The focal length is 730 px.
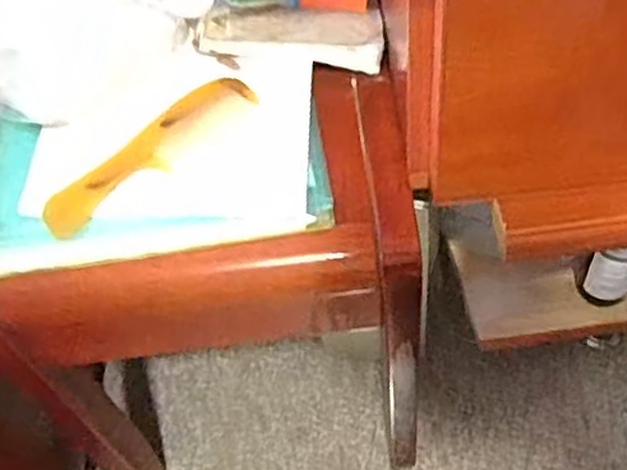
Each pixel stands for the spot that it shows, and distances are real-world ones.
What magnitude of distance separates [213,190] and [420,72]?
16.5 centimetres

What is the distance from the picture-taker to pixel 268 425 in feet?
2.860

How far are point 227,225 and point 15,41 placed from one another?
0.196 meters

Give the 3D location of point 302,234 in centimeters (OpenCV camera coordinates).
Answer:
(-0.5, 0.1, 52.0)

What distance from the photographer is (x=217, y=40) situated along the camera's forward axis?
1.946 ft

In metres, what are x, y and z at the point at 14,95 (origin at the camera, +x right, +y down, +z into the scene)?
(-0.198, -0.092, 0.556)

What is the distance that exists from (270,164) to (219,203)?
48mm

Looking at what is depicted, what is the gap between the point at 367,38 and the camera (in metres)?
0.609

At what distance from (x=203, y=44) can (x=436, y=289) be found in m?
0.450

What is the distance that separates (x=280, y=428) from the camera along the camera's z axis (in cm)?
86.9

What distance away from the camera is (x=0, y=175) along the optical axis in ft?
1.776

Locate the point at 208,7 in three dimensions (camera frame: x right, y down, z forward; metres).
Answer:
(-0.077, -0.178, 0.625)

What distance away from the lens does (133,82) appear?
1.912 feet

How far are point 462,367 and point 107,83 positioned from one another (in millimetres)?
525

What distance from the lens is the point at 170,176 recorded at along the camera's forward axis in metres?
0.540

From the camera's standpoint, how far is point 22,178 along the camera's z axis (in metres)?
0.542

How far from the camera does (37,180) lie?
54.3 centimetres
